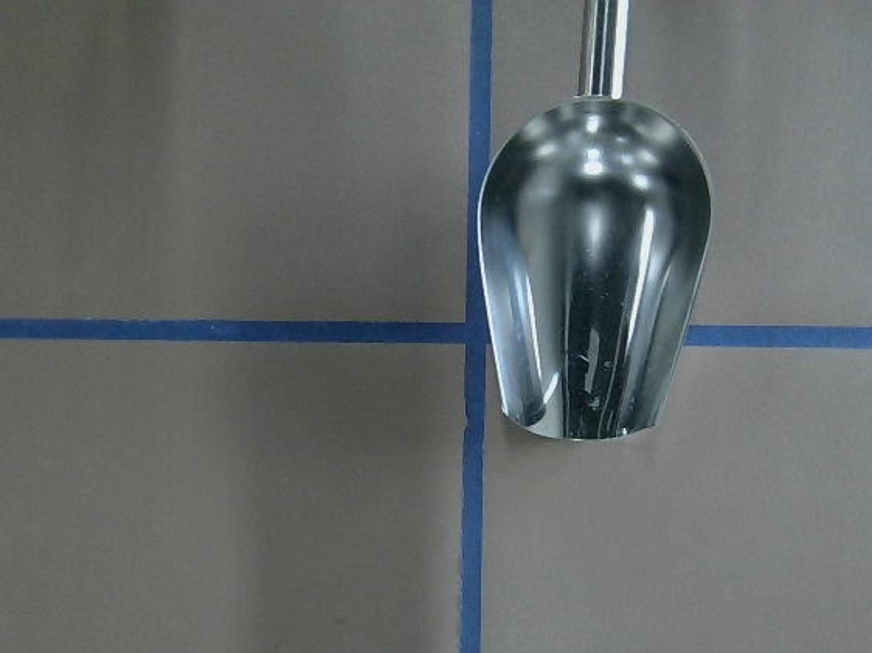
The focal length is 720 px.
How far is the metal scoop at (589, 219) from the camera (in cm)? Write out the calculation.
Real size ≈ 9.6 cm
Opposite edges: (478, 219), (709, 219)
Size in the image = 709 - 478 = 231 px
Distance = focal length * real size / size in the image = 720 * 9.6 / 231 = 29.9 cm
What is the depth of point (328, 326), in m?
0.34
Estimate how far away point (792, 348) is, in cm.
33.4
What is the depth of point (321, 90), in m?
0.34
